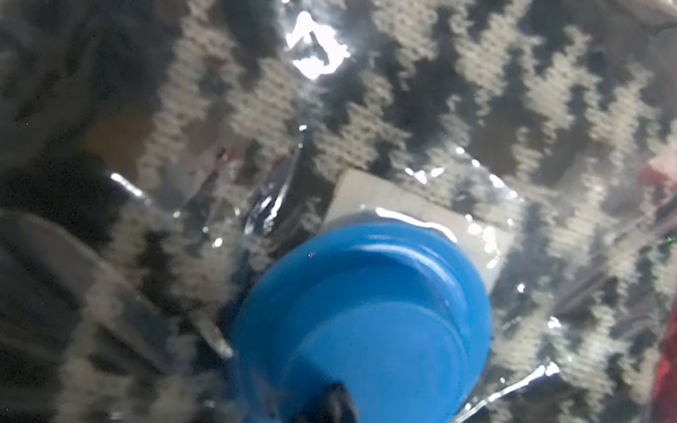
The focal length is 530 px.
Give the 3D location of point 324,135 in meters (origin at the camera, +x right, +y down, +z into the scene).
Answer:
(-0.002, -0.012, 0.087)

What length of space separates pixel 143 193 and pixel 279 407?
4.1 cm

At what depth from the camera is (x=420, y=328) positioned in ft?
0.307

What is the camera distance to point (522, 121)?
0.104m

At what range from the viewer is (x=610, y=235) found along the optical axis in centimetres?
11.9

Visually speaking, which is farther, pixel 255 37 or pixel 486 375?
pixel 486 375

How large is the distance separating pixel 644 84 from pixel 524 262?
0.047 m

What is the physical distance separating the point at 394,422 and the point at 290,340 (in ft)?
0.081

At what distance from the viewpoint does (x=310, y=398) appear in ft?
0.304

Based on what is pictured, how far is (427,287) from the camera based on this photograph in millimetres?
95

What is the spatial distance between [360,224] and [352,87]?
2.2 cm

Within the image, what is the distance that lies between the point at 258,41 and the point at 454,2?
1.48 inches

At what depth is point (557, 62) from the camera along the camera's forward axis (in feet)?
0.345

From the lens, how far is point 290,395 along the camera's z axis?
0.299 feet

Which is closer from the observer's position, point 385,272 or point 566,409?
point 385,272

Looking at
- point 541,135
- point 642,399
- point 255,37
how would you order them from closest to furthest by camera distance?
point 255,37 < point 541,135 < point 642,399

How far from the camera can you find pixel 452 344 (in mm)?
97

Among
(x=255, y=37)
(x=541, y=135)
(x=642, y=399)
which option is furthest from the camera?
(x=642, y=399)

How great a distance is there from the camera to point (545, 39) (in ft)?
0.339

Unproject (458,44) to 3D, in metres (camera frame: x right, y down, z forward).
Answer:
(0.022, -0.029, 0.096)

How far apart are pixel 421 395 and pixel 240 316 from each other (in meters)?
0.035

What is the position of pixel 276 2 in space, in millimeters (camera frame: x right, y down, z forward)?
(-10, -32, 81)

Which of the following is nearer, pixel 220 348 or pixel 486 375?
pixel 220 348
